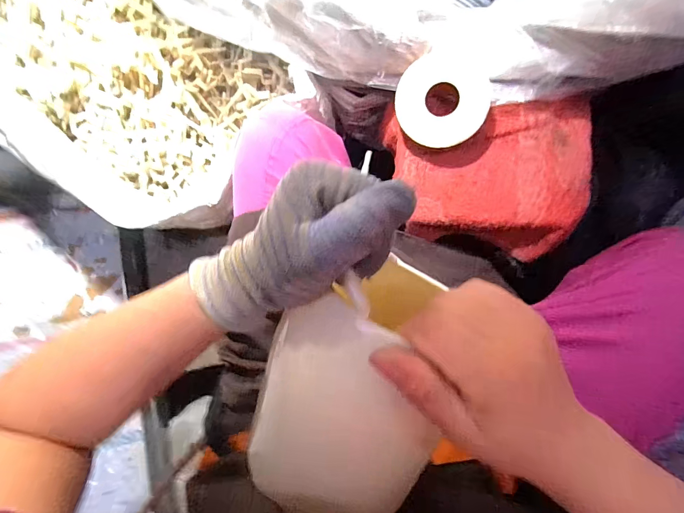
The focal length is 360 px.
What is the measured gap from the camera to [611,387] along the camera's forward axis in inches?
13.80

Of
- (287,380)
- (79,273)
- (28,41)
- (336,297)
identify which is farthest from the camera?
(79,273)

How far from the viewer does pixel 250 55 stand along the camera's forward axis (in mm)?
489

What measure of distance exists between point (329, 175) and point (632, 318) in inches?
13.00

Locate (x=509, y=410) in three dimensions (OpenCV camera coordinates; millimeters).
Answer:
(79, 73, 172)

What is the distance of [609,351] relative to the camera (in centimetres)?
34.9

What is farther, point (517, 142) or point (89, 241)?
point (89, 241)

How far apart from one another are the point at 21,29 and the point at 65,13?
6.7 cm

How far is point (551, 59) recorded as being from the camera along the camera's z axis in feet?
1.212

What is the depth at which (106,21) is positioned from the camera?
46.1 cm

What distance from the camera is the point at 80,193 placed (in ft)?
1.483

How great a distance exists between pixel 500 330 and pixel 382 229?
0.077 metres

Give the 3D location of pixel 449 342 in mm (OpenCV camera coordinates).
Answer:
(52, 41, 175)

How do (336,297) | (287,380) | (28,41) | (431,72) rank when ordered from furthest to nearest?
1. (28,41)
2. (431,72)
3. (287,380)
4. (336,297)

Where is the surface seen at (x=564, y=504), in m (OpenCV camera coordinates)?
(0.119, 0.132, 0.193)

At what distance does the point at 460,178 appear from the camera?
424 mm

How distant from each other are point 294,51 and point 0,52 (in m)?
0.406

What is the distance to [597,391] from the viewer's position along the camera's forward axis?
0.356 meters

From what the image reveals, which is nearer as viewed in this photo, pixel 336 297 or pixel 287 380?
pixel 336 297

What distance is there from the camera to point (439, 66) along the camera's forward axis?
396 mm

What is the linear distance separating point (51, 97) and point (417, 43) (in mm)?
493

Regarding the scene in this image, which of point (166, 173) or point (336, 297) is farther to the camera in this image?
point (166, 173)

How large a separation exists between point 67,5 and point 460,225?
0.558m
